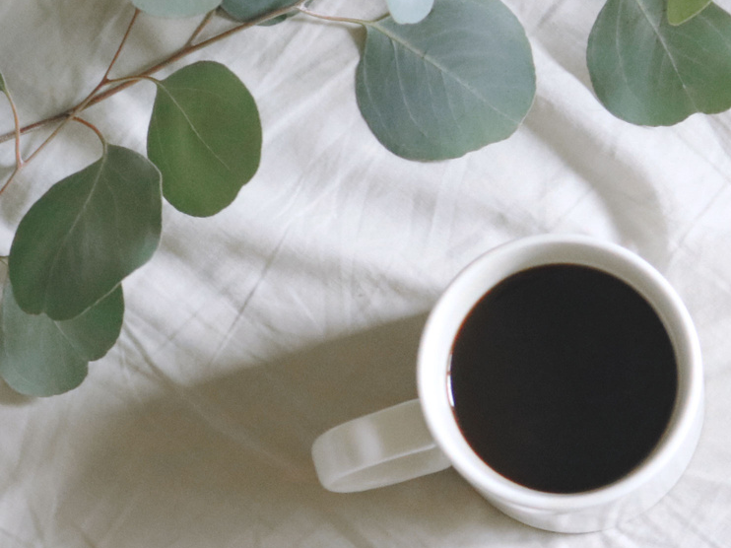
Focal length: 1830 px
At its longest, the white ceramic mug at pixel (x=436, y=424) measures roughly 12.2 cm.
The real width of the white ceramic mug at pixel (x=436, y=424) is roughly 8.4 cm.
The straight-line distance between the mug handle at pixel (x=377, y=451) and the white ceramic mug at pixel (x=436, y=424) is 2.1 cm.
